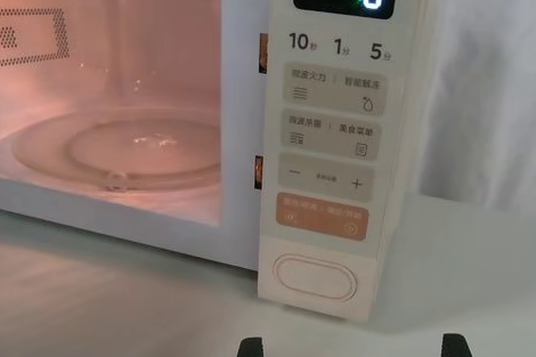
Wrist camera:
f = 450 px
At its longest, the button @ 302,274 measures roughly 58 mm.
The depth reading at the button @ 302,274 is 305 mm.
